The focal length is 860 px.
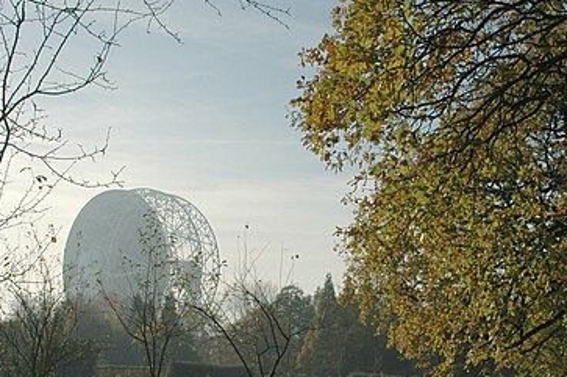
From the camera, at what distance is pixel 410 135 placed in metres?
9.07

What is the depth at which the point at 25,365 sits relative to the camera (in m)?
21.7

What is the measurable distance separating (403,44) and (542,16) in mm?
2138

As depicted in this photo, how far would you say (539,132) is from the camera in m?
12.2

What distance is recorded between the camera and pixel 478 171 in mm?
9839

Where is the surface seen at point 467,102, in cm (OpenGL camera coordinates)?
(236, 109, -1107)

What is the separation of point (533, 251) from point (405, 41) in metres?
3.82

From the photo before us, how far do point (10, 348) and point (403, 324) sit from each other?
13605mm

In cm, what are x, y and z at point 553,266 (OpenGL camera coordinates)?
(343, -99, -1075)

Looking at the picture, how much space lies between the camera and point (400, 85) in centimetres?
854

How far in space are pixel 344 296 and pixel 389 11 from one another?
11015 millimetres

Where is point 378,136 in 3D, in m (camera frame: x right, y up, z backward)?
(0.98, 0.52, -8.91)

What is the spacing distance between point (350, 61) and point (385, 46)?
1.25 feet

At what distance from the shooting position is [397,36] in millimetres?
8195

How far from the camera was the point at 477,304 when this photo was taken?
12.0 m

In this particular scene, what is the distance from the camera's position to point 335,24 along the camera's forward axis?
10242 millimetres

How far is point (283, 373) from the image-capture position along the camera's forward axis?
244 ft
